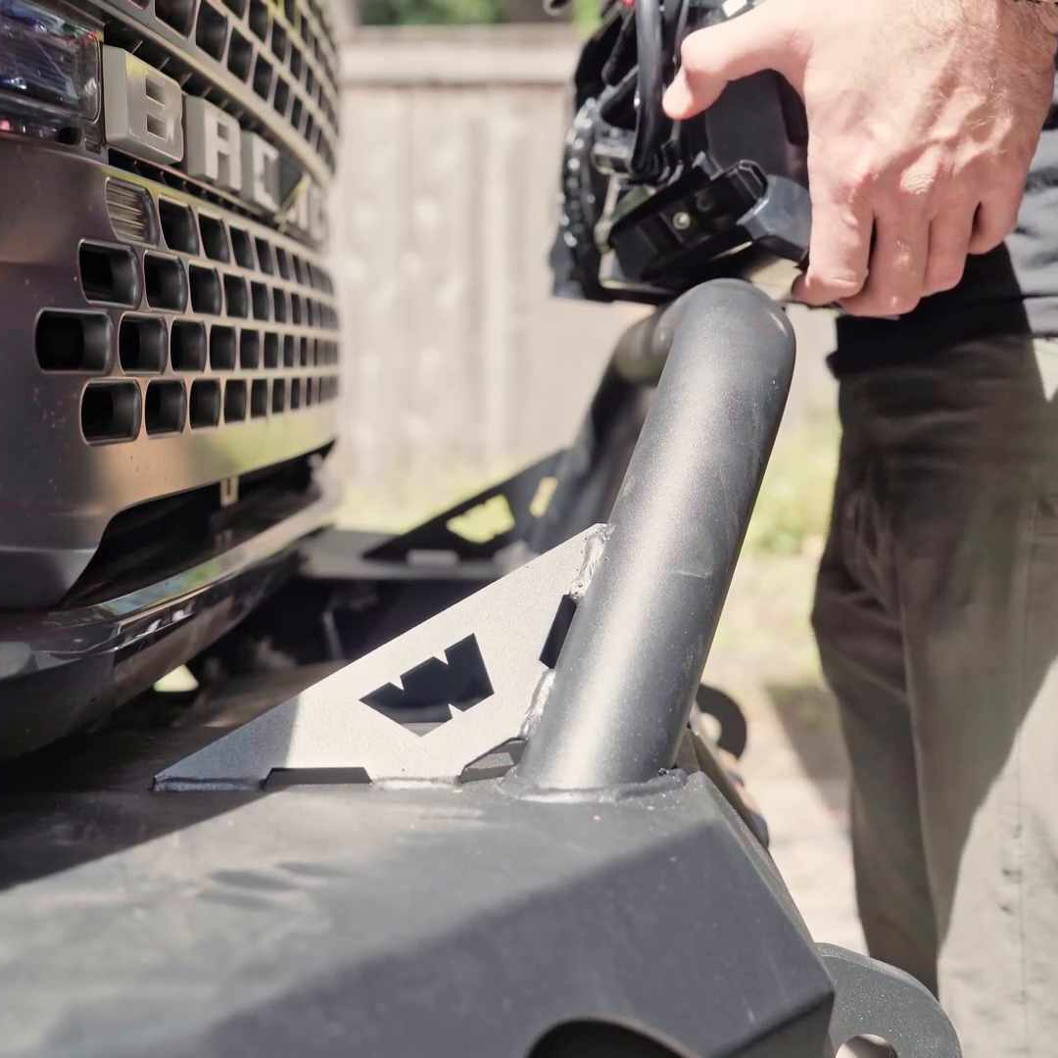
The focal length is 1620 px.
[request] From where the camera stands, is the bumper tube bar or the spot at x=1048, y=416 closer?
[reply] bumper tube bar
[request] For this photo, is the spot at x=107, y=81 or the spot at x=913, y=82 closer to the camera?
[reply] spot at x=107, y=81
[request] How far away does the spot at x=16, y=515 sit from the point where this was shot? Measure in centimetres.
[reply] 54.3
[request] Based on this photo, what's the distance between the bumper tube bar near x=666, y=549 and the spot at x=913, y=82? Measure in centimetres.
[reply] 24.6
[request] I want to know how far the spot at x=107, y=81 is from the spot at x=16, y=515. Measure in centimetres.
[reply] 15.6
